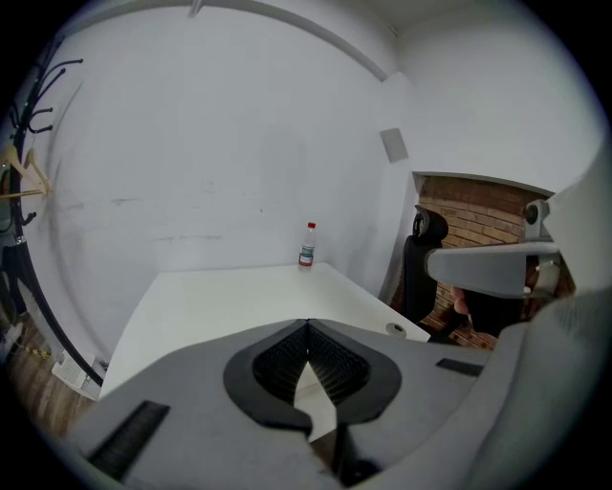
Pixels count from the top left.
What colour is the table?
The table is white.

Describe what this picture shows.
A wide-angle view past a gripper shows a white table with a bottle near its far edge, a coat stand on the left, and a black chair by a brick wall on the right.

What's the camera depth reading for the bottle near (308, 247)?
632 millimetres

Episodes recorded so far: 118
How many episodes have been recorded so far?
118 episodes

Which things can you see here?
I can see a bottle, a white table, a coat stand with a hanger, a black chair, a brick wall and a gripper.

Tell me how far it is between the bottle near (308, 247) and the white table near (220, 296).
393 millimetres

